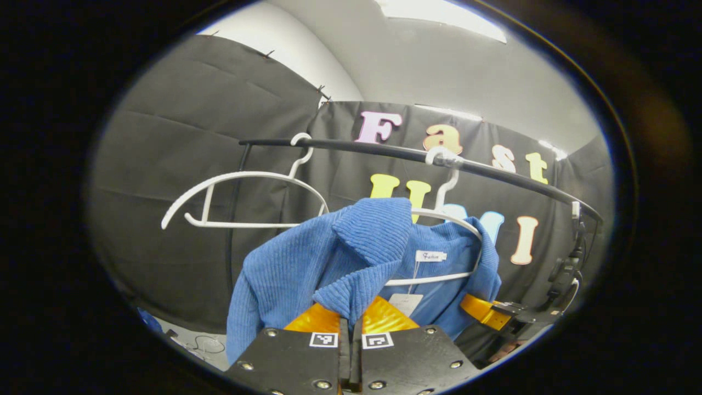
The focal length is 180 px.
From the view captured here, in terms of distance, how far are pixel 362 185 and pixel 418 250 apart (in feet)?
2.716

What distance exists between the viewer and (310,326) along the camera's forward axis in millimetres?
74

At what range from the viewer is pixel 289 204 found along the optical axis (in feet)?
3.624

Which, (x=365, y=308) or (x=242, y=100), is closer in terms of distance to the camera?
(x=365, y=308)

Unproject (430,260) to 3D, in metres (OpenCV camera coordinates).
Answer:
(0.114, 0.097, 0.220)

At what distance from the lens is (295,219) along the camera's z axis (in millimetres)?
1076

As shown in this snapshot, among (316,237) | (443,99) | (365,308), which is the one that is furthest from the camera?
(443,99)

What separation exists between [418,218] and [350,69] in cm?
243.8

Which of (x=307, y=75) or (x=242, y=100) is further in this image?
(x=307, y=75)

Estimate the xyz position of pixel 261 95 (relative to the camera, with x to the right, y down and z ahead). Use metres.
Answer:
(-0.577, -0.765, 0.823)

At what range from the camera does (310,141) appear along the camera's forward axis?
28.4 cm

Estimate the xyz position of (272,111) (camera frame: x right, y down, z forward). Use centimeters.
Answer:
(-51.6, -67.0, 93.2)

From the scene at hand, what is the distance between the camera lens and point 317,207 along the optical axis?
3.454 ft

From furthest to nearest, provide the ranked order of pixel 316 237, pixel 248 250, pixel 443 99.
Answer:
1. pixel 443 99
2. pixel 248 250
3. pixel 316 237

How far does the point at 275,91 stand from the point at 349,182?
2.979 feet

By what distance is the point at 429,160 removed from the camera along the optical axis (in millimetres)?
205

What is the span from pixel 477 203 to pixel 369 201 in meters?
0.790

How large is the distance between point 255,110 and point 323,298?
1157 mm

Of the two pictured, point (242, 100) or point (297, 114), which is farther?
point (297, 114)

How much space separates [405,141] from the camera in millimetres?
978

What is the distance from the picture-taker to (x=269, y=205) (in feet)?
3.348

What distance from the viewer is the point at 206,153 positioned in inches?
24.31

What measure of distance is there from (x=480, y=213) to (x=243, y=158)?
973 millimetres
